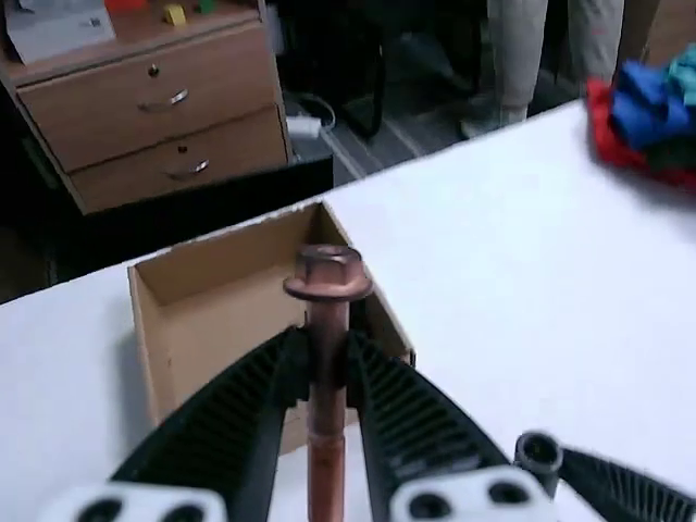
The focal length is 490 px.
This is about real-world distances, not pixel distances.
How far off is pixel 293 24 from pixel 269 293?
202.4 centimetres

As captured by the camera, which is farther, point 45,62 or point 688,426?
point 45,62

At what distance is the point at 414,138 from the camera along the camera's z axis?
6.633 feet

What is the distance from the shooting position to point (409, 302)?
39.0cm

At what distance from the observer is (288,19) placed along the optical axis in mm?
2120

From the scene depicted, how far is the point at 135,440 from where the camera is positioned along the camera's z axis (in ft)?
1.060

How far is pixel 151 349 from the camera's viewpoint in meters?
0.320

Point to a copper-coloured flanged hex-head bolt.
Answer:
(327,287)

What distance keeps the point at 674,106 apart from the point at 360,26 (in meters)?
1.596

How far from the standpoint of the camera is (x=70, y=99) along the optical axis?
1.033m

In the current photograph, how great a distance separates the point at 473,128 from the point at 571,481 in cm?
188.4

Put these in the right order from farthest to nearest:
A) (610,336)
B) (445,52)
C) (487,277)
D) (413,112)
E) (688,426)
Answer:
(445,52) > (413,112) > (487,277) > (610,336) > (688,426)

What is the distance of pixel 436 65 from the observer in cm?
245.3

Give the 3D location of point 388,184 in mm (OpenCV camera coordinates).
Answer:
(40, -77, 491)

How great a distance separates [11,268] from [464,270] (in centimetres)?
133.1

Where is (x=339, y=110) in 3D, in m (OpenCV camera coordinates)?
(-0.039, -0.668, 2.180)

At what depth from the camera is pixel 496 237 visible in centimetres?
43.3

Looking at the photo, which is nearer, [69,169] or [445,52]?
[69,169]
